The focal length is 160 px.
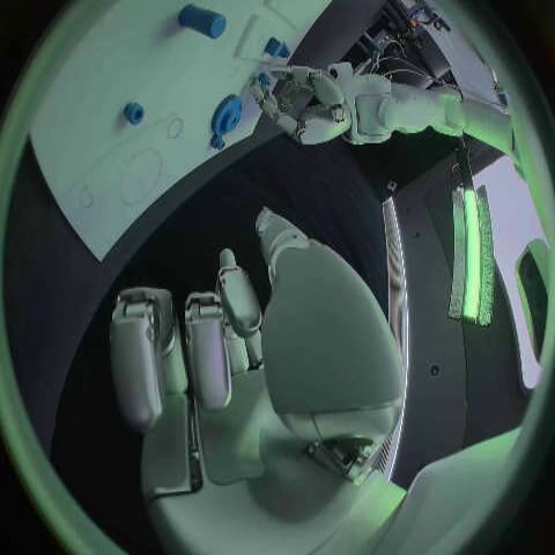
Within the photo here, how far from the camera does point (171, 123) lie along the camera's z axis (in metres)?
0.159
